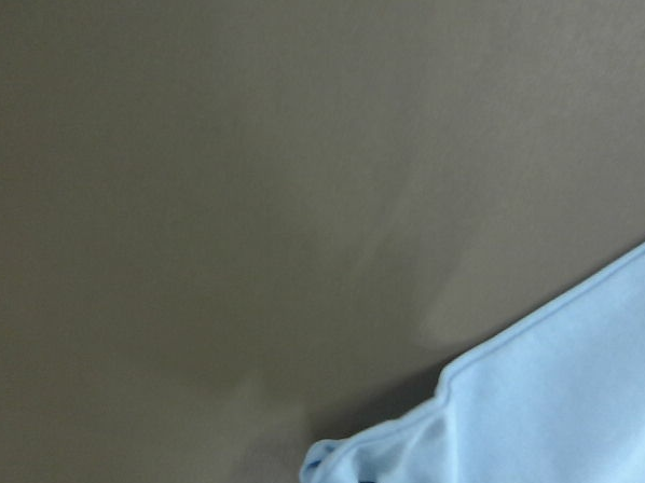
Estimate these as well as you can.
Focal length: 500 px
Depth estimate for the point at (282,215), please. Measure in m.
Around 0.156 metres.
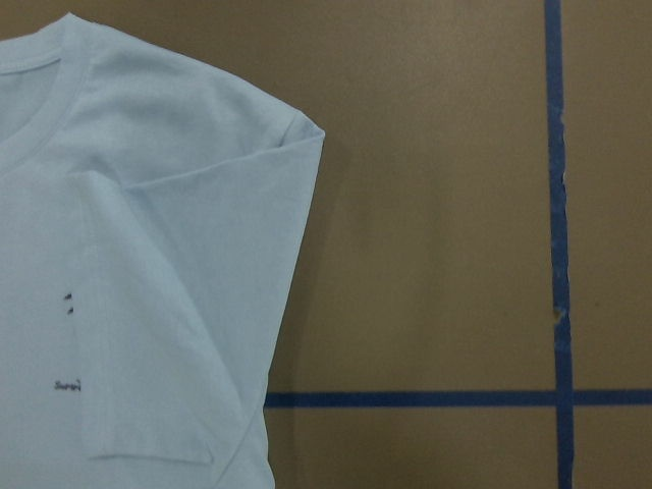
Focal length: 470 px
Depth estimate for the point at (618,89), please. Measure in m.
Around 0.290 metres.
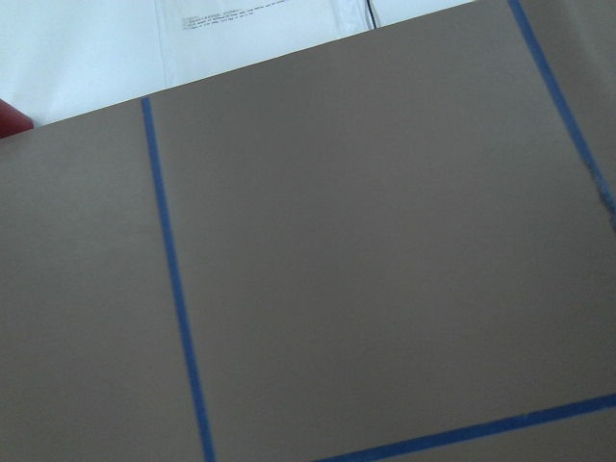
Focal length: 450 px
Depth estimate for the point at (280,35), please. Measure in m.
Around 0.600 metres.
